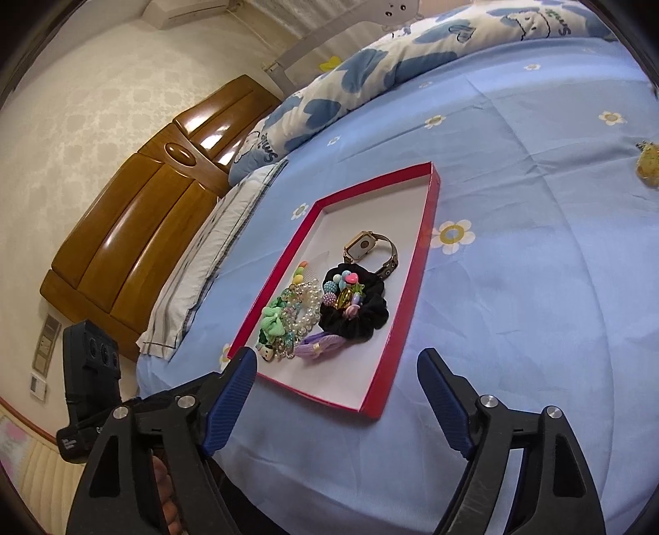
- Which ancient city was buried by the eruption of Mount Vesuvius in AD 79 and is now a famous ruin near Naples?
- Pompeii
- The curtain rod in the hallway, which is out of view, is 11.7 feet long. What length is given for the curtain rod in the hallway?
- The curtain rod in the hallway is 11.7 feet long.
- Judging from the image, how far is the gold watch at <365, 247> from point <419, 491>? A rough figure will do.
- roughly 24 centimetres
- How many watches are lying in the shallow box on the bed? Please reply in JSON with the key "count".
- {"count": 1}
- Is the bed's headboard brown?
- Yes, the headboard is brown.
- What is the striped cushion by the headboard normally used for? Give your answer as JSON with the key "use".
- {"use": "resting the head while sleeping"}
